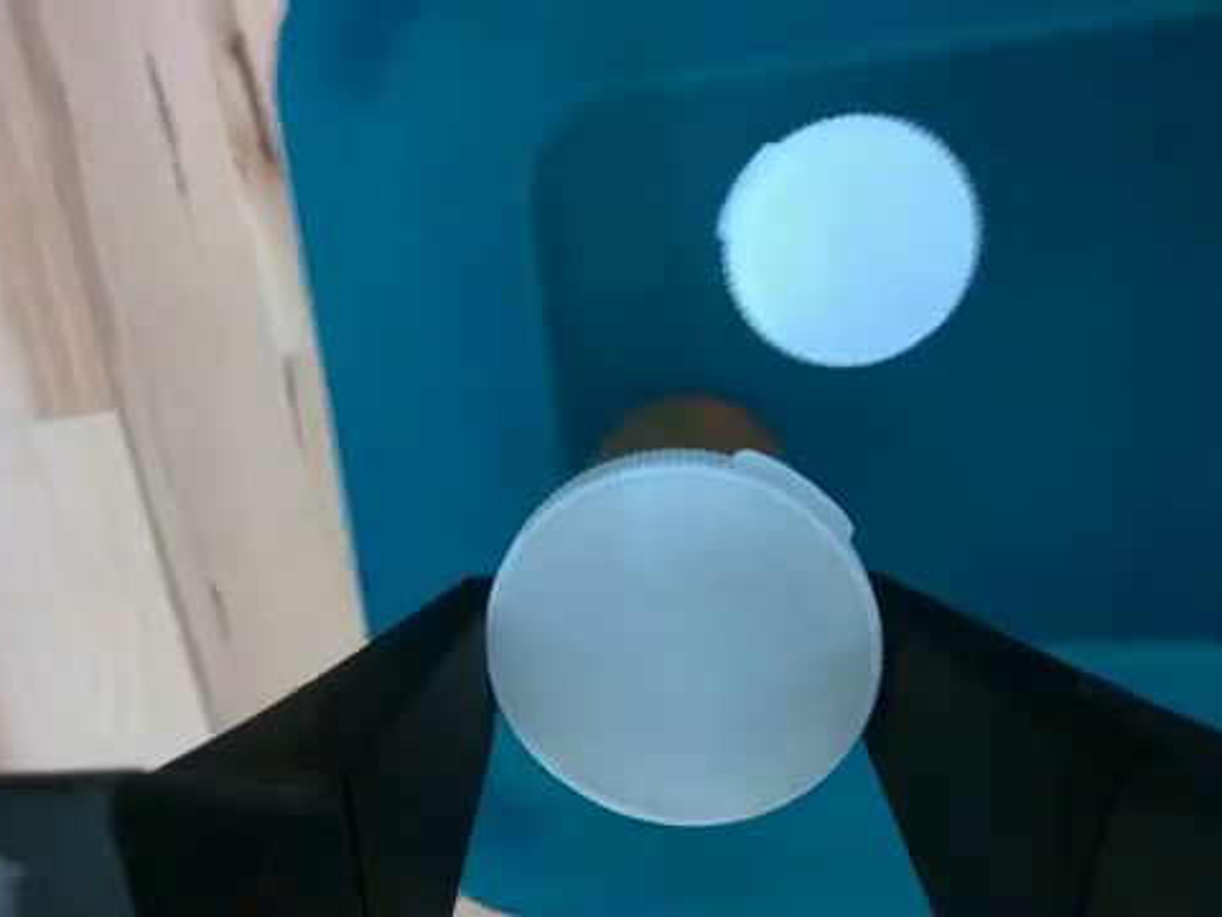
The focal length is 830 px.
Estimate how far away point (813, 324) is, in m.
0.09
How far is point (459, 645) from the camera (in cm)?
8.4
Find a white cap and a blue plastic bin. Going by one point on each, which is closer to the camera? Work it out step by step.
White cap: pixel (688, 632), depth ~ 9.3 cm
Blue plastic bin: pixel (1106, 467), depth ~ 14.5 cm
Compare the depths: 9.3 < 14.5
Closer: white cap
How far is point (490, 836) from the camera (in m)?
0.11
